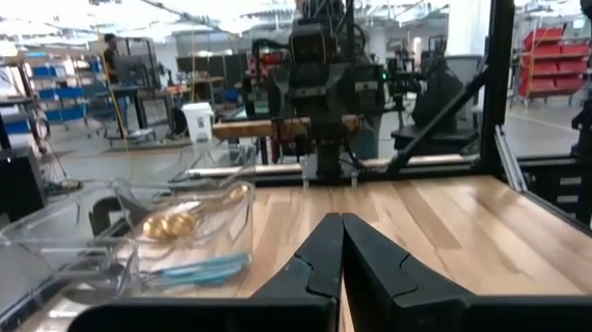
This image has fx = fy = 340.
Q1. Estimate the camera's range to the point at column 19, row 79. Use millimeters.
A1. Around 3834 millimeters

Q2. Estimate the camera's range to the point at column 354, row 110. Use millimeters.
A2. Around 458 millimeters

Q3. Estimate the camera's range to the point at column 169, row 83. Use millimeters.
A3. Around 5179 millimeters

Q4. Estimate the camera's range to the point at column 463, row 2. Use millimeters.
A4. Around 4633 millimeters

